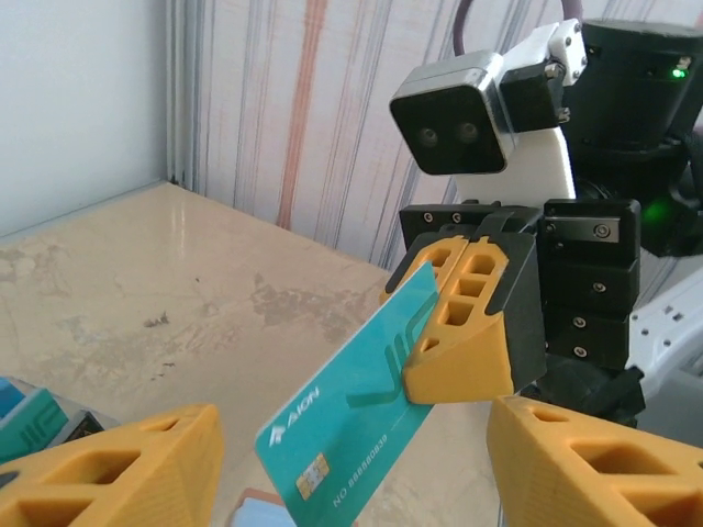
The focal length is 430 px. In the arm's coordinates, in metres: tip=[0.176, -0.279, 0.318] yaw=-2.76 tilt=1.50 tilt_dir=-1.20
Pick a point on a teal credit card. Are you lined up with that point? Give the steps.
Teal credit card: pixel (327, 449)
Going straight down, the gripper lands at: (320, 514)
Gap right in the picture ≈ -0.001 m
Gap up in the picture ≈ 0.012 m
Picture right, in the arm's axes = (cos(yaw), sin(yaw)) = (cos(-2.76), sin(-2.76)) = (-0.928, -0.372)
Picture up, in the arm's axes = (-sin(yaw), cos(yaw)) = (0.372, -0.928)
Move = gap right · picture right + gap up · picture up = -0.001 · (-0.928, -0.372) + 0.012 · (0.372, -0.928) = (0.005, -0.011) m
New position = tip + move = (0.176, -0.279) + (0.005, -0.011) = (0.181, -0.290) m
Distance to move = √(0.005² + (-0.011)²) = 0.012 m
Lined up (within 0.02 m)? 0.012 < 0.02, so yes
